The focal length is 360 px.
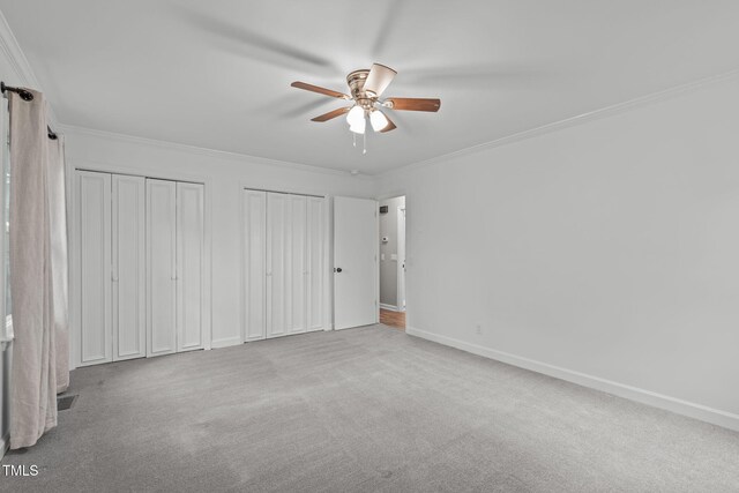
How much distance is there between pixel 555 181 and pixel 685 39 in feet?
5.08

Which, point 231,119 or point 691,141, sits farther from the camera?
point 231,119

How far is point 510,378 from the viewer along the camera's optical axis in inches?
137

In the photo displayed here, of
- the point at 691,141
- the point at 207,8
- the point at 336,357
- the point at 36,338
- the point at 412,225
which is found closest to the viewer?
the point at 207,8

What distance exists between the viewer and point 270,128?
11.9 feet

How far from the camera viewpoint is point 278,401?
9.70 feet

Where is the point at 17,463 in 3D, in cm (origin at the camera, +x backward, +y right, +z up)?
(-209, -205, -127)

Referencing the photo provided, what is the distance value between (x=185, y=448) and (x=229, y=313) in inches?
96.7

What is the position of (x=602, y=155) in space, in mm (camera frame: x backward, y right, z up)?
(-3182, 2071, 812)

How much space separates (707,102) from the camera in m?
2.63

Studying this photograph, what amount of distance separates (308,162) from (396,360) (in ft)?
9.51

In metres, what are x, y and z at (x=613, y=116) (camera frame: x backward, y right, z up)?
(-3.10, 2.12, 1.13)

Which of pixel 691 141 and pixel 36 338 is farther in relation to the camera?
pixel 691 141

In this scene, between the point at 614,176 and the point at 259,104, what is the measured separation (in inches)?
123

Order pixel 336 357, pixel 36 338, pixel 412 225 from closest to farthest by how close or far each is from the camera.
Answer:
pixel 36 338 → pixel 336 357 → pixel 412 225

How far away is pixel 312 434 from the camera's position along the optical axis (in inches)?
96.1

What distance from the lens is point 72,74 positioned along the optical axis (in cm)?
252

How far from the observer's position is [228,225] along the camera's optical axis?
15.0ft

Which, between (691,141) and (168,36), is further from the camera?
(691,141)

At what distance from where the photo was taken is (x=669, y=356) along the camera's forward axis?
2.82 meters

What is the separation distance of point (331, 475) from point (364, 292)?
3.81 metres

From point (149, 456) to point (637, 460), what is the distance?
9.70 ft

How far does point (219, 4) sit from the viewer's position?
1785mm
